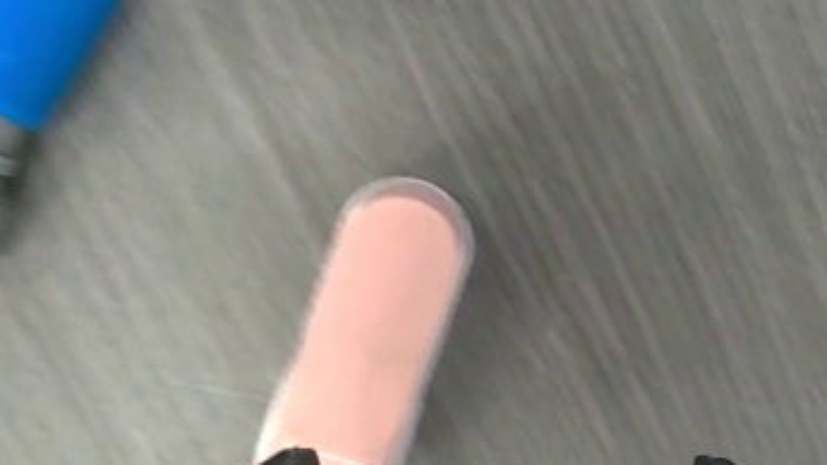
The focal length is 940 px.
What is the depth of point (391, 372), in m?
0.17
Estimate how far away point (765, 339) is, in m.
0.21
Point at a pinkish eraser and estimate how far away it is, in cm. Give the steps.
Position in the image: (348, 401)
Opposite edges: (309, 312), (435, 359)
Apparent span = √((435 - 309)² + (359 - 312)²) = 134 px
Physical span ≈ 2.5 cm
Depth = focal length × physical span / apparent span = 940 × 2.5 / 134 = 17.5 cm
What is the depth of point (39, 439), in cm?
20.1
